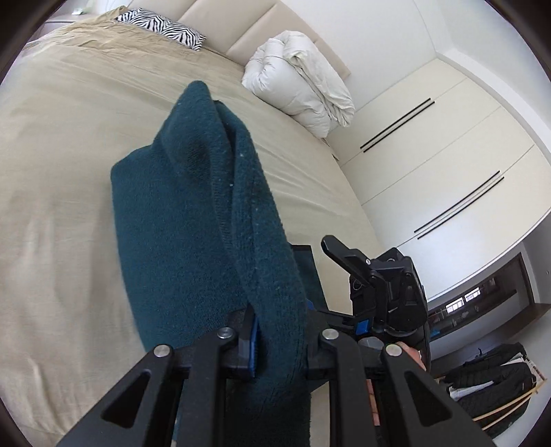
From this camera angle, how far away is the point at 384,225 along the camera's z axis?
5.381ft

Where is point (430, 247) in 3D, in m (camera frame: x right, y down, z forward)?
(1.216, 0.078, 1.328)

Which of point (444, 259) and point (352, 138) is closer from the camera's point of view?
point (444, 259)

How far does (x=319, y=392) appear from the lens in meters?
0.262

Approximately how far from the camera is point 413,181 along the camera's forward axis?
1471mm

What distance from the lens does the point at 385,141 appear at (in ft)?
5.548

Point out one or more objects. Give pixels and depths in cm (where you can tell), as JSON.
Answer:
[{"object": "folded white duvet", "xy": [299, 79], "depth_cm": 85.6}, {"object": "beige bed", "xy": [51, 144]}, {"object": "zebra-print pillow", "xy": [161, 27]}, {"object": "dark teal knitted sweater", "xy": [193, 220]}]

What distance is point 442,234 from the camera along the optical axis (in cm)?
126.3

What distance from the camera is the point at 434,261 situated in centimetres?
129.7

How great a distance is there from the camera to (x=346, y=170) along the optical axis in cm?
198.1

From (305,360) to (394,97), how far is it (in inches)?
98.35

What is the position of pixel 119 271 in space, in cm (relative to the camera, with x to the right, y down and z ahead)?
(-15.6, 3.4, 16.7)

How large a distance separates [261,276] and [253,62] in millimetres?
1481

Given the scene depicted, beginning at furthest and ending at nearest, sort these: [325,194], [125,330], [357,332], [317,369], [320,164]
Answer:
[320,164] > [325,194] > [357,332] > [125,330] > [317,369]

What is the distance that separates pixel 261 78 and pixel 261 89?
0.066 metres

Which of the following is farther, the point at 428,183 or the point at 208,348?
the point at 428,183

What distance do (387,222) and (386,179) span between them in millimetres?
404

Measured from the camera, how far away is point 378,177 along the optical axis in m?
1.722
